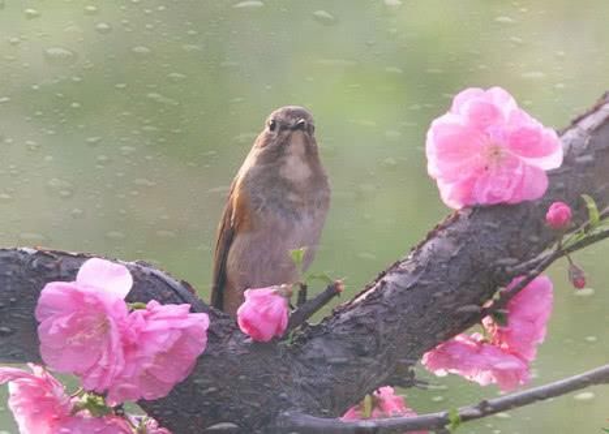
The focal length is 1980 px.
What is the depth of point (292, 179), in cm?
92.9
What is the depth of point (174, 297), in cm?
70.1
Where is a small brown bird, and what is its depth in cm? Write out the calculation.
Location: (271, 210)
Edges: (232, 314), (305, 111)
Apparent size = √((305 − 232)² + (314 − 111)²) = 216 px
Real size ≈ 10.0 cm
Depth = focal length × real size / apparent size = 1980 × 10.0 / 216 = 91.7 cm
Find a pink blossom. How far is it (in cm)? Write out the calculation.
Location: (489, 150)
Edges: (427, 141), (561, 160)
Apparent size = √((561 − 427)² + (160 − 141)²) = 135 px
Real size ≈ 4.9 cm
Depth = focal length × real size / apparent size = 1980 × 4.9 / 135 = 71.9 cm
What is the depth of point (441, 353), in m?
0.730
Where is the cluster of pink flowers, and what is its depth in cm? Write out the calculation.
Location: (116, 335)
Edges: (38, 304), (193, 365)
Apparent size = √((193 − 38)² + (365 − 304)²) = 167 px
Real size ≈ 5.5 cm
Depth = focal length × real size / apparent size = 1980 × 5.5 / 167 = 65.2 cm
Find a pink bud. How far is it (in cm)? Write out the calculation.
Location: (264, 313)
Edges: (249, 335), (282, 286)
Apparent size = √((282 − 249)² + (335 − 286)²) = 59 px
Real size ≈ 2.0 cm
Depth = focal length × real size / apparent size = 1980 × 2.0 / 59 = 67.1 cm
